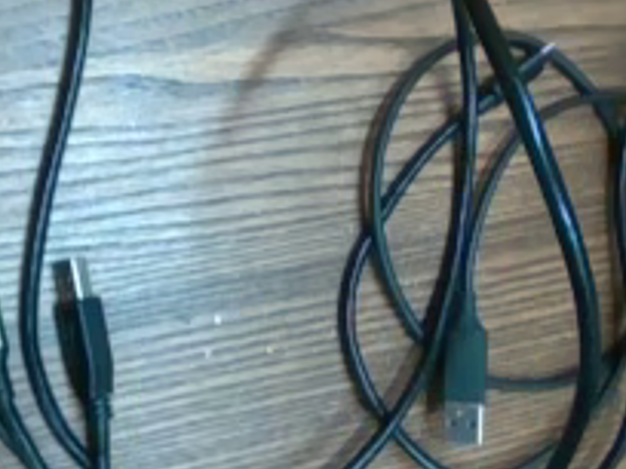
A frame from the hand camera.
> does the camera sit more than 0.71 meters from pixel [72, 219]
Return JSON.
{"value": false}
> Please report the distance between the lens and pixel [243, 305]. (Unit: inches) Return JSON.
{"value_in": 12.3}
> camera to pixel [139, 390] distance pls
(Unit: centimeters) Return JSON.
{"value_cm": 29.8}
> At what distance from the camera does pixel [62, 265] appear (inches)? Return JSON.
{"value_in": 11.5}
